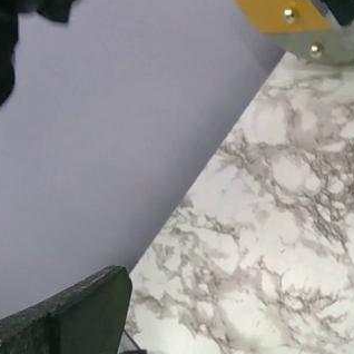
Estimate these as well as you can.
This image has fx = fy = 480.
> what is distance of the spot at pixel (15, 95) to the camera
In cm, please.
Around 76.9 centimetres.
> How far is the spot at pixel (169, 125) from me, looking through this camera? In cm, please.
Around 88.9 centimetres.
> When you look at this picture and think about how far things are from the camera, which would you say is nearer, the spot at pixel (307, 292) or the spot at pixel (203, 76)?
The spot at pixel (307, 292).
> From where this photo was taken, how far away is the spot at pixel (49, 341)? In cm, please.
Around 10.6 centimetres.
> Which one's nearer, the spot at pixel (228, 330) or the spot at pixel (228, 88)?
The spot at pixel (228, 330).
